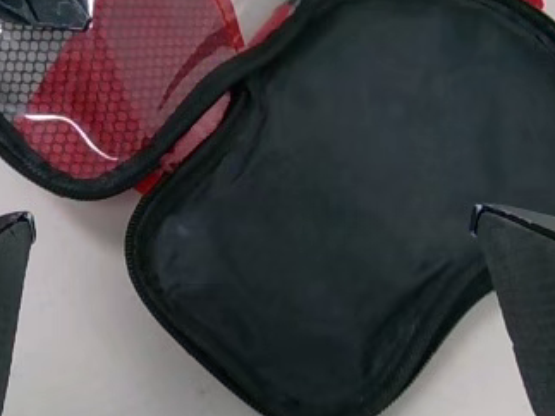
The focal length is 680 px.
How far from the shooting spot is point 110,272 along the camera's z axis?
0.271 meters

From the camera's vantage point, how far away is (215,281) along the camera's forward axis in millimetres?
281

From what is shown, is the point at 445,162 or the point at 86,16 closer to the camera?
the point at 86,16

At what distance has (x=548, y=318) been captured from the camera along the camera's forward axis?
92 mm

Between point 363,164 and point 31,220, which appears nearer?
point 31,220

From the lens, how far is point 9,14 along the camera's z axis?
22.0 centimetres

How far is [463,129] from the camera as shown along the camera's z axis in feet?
1.152

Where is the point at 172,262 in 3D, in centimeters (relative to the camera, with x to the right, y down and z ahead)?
(-4.3, 2.2, 27.7)

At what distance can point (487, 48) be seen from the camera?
37.8 cm

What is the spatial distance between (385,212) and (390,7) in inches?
4.91

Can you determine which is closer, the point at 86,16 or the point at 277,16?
the point at 86,16

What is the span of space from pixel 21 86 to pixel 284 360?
0.479 feet

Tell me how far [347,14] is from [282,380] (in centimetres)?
19.8

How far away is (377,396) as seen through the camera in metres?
0.277

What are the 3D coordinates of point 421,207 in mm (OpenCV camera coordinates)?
(65, -1, 325)

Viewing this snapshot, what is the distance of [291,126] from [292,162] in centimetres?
2.0

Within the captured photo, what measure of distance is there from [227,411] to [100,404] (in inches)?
1.88

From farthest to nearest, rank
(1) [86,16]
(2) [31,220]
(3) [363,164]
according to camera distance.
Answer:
1. (3) [363,164]
2. (1) [86,16]
3. (2) [31,220]

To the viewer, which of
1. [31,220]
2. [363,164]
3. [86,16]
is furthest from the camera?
[363,164]

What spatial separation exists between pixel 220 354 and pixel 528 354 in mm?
182

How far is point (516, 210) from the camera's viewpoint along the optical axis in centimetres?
10.9

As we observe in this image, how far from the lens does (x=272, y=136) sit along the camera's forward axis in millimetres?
319

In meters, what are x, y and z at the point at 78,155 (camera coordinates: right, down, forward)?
(-0.077, -0.020, 0.255)
